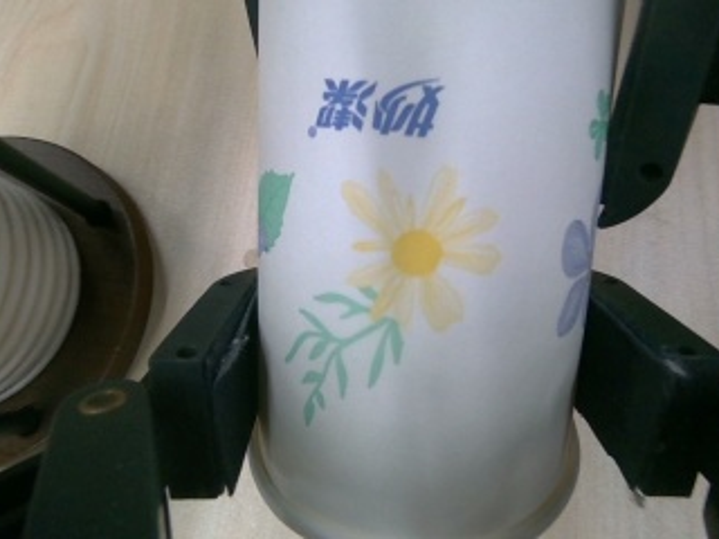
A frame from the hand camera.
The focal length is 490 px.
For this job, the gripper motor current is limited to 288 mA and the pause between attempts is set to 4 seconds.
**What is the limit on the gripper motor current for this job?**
The gripper motor current is limited to 288 mA.

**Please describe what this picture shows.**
A dark gripper is positioned around a white, cup-like object decorated with flowers, leaves and blue lettering, above a light wood-grained surface with a round brown item and a ridged white object to the left.

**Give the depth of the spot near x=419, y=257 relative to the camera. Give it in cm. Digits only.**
5.5

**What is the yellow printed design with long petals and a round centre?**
A yellow flower.

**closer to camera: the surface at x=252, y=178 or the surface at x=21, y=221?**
surface at x=21, y=221

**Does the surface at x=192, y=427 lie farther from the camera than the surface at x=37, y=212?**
Nope.

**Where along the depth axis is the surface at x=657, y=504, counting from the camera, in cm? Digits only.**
13.4

